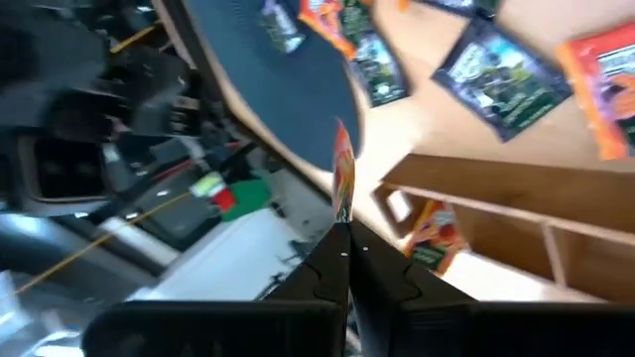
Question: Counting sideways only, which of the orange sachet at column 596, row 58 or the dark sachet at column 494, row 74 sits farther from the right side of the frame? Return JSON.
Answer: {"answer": "the dark sachet"}

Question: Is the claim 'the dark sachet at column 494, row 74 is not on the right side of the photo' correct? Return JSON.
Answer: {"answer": "no"}

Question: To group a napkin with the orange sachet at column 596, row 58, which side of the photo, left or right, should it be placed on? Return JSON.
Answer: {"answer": "right"}

